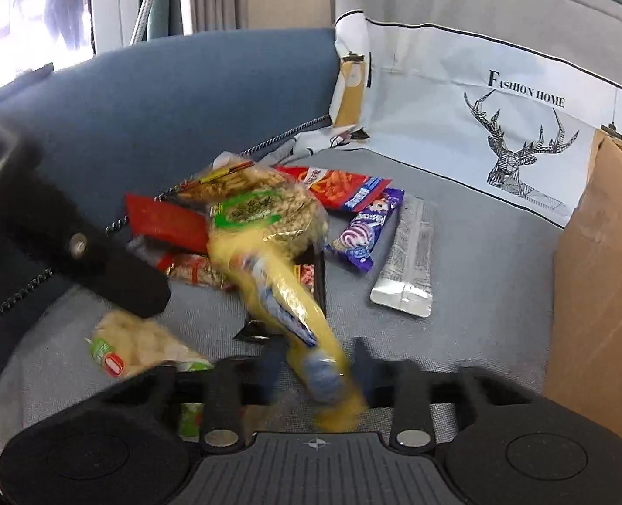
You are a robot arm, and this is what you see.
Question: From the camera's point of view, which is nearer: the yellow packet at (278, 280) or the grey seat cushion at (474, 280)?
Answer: The yellow packet.

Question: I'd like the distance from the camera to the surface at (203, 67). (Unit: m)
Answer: 0.253 meters.

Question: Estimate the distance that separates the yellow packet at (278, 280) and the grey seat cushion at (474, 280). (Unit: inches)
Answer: 6.3 inches.

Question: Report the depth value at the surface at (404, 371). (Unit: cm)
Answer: 8.5 centimeters.

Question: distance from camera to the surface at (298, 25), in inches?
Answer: 28.1 inches.

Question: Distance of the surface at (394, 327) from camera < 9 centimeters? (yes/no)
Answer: No.

